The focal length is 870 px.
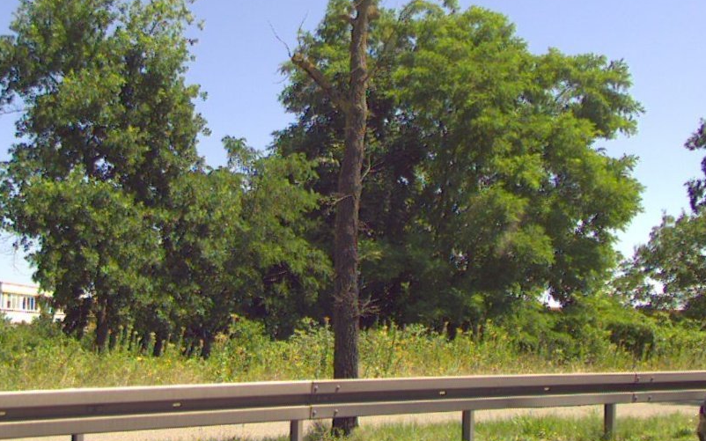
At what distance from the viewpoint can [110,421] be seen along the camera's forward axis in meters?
5.85

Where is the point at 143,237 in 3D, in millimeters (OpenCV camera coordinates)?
(-5066, 352, 20479)

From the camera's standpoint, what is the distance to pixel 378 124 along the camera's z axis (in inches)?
1082

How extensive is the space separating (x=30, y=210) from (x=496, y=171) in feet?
43.8

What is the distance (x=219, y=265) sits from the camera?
2243cm

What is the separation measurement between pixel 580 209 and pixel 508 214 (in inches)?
93.3

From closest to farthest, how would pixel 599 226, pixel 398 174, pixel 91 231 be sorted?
1. pixel 91 231
2. pixel 599 226
3. pixel 398 174

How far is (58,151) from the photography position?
20252 millimetres

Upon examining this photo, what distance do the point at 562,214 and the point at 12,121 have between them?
15382mm

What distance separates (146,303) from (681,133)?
32.5m

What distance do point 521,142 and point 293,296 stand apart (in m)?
7.98

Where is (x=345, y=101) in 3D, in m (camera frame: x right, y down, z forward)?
(-0.11, -1.12, 8.82)

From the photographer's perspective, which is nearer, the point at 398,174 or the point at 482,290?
the point at 482,290

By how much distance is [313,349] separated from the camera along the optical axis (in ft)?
42.4

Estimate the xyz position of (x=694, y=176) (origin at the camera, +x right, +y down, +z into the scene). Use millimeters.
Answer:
(15611, -1813, 44197)

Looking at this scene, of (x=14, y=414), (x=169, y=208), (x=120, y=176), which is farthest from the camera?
(x=120, y=176)

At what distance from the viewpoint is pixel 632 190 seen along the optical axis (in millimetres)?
28521

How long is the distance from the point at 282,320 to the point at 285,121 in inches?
334

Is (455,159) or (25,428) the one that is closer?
(25,428)

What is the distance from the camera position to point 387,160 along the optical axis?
88.5 feet

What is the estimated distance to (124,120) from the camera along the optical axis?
20525 mm

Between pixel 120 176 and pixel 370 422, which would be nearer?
pixel 370 422

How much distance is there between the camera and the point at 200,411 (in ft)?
20.6
